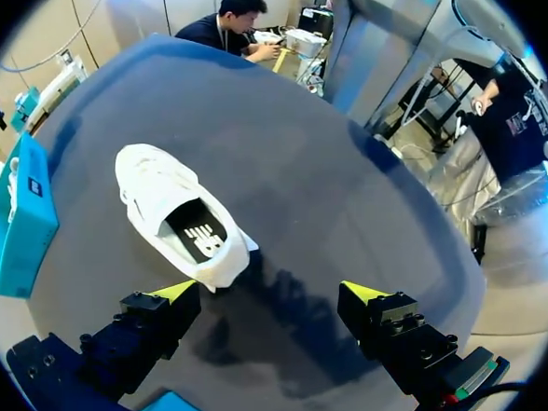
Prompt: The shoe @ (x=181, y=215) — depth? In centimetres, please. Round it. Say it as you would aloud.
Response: twenty-five centimetres

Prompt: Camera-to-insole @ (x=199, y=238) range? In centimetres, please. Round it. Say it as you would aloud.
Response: twenty-four centimetres

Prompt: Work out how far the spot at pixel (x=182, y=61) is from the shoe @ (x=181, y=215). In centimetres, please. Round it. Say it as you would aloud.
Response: fifty-one centimetres

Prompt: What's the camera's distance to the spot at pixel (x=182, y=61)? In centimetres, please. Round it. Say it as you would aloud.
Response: forty-three centimetres

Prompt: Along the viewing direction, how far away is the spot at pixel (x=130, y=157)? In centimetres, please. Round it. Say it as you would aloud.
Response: twenty-two centimetres

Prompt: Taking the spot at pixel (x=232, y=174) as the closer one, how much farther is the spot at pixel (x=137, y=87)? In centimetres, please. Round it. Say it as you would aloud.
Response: six centimetres

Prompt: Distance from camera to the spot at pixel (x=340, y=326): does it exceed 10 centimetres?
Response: yes

